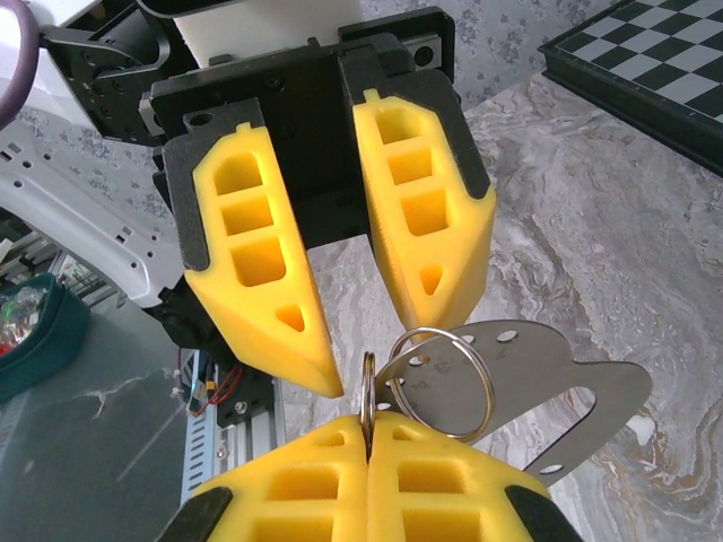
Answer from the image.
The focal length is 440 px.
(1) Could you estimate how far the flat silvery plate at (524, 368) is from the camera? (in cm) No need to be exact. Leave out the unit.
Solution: 10
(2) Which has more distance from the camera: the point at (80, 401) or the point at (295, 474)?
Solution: point at (80, 401)
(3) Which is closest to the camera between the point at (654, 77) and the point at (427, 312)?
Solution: point at (427, 312)
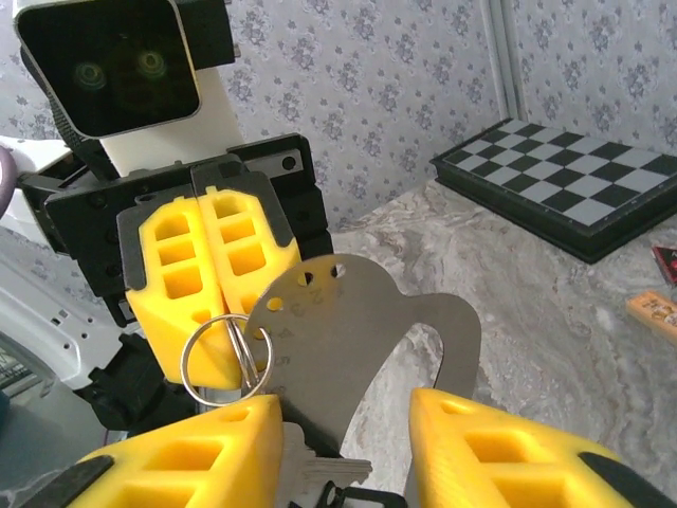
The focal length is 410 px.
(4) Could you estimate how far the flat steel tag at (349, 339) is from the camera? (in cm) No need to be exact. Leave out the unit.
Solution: 11
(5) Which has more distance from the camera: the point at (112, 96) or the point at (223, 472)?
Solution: point at (112, 96)
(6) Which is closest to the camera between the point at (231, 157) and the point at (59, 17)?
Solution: point at (59, 17)
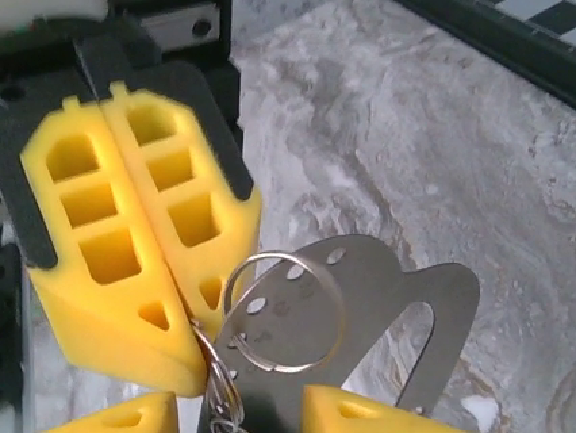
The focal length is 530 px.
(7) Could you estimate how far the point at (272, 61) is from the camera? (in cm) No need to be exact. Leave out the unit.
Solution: 64
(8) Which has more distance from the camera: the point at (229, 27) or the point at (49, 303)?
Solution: point at (229, 27)
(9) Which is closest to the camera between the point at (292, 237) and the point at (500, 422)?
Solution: point at (500, 422)
